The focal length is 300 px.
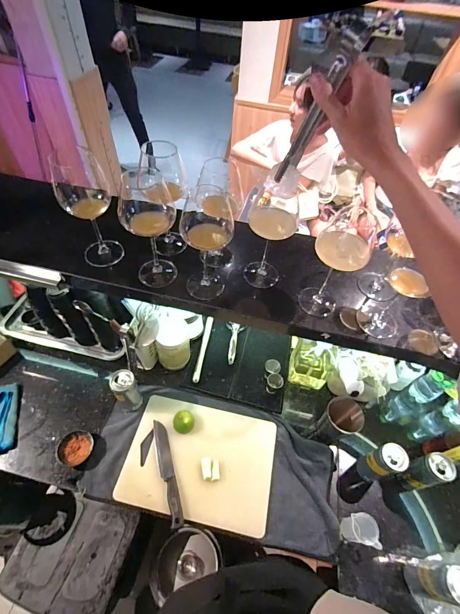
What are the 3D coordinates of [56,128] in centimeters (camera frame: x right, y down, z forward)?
(-109.4, -112.5, 188.1)

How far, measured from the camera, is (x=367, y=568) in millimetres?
603

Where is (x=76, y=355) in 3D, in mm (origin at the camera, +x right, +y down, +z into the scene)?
(-444, 142, 864)

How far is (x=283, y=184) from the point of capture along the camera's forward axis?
0.492 m

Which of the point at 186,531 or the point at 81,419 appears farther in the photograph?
the point at 186,531

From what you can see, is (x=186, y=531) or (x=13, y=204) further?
(x=186, y=531)

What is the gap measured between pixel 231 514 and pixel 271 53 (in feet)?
6.339

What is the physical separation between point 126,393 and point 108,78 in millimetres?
2331

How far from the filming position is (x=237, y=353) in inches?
34.28

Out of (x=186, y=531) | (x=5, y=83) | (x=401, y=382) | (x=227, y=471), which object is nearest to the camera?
(x=227, y=471)

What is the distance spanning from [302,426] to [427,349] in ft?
1.537

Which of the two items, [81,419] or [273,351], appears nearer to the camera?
[81,419]

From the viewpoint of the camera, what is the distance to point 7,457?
0.678 metres

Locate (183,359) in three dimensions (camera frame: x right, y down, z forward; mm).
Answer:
(-124, 141, 797)

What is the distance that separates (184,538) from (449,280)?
1.133 m

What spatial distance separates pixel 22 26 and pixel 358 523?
2.414 meters

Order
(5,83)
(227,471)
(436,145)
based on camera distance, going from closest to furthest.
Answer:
1. (227,471)
2. (436,145)
3. (5,83)

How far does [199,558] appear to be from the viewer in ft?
3.177

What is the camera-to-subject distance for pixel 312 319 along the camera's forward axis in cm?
59.6

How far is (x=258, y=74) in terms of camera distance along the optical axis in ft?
5.239

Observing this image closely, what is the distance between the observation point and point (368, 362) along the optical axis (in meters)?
0.771

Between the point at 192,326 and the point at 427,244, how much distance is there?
2.169ft

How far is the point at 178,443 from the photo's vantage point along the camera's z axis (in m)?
0.715
